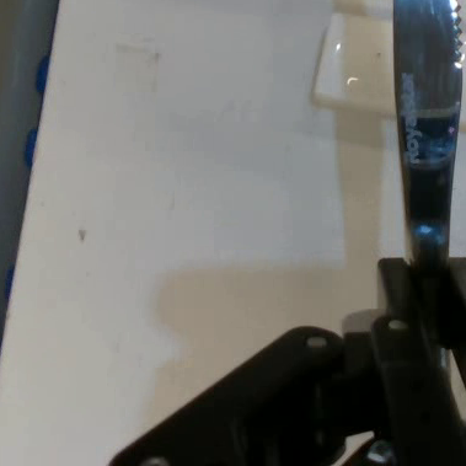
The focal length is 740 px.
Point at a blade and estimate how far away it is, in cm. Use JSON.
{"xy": [428, 59], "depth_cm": 15.2}
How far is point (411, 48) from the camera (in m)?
0.152
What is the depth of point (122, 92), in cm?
29.7
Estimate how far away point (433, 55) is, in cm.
15.1
